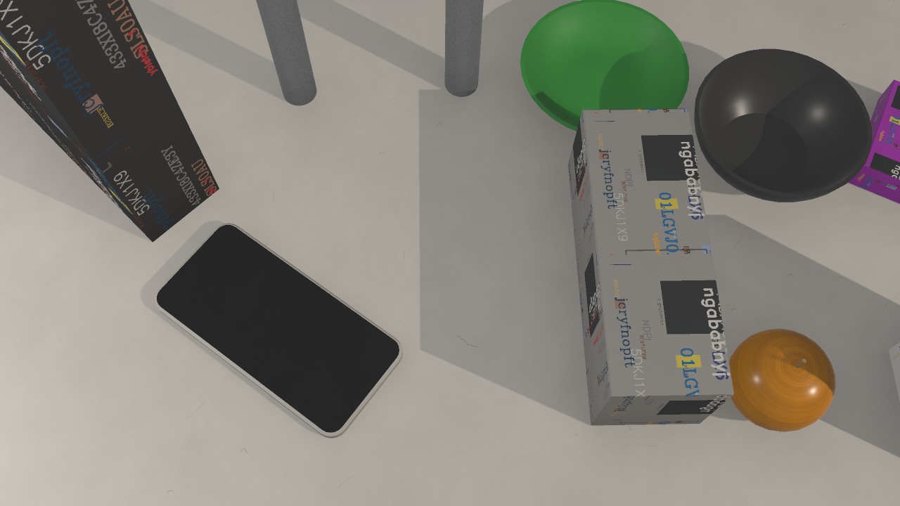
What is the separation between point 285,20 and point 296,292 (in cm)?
17.7

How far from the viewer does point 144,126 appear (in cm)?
50.4

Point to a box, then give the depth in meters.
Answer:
[645, 270], 0.508 meters

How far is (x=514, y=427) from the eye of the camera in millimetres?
541

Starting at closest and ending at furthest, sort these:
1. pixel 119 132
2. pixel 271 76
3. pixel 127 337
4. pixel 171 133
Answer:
pixel 119 132
pixel 171 133
pixel 127 337
pixel 271 76

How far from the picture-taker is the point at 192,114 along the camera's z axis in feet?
2.084

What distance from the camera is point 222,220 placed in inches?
23.60

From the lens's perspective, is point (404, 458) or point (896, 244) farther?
point (896, 244)

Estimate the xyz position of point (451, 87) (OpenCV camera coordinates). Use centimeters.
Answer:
(0.1, -12.3, 63.7)

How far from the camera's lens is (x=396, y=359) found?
1.806ft

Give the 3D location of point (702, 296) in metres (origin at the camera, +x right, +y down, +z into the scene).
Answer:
(0.148, 0.026, 0.502)

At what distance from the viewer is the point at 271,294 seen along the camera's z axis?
56.8 centimetres

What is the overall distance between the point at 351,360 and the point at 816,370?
0.922 feet

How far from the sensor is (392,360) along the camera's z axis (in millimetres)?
550

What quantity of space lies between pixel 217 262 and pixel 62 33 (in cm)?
20.0

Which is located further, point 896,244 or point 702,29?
point 702,29

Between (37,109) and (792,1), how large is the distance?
22.15 inches

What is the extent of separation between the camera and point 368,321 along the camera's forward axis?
1.839 ft
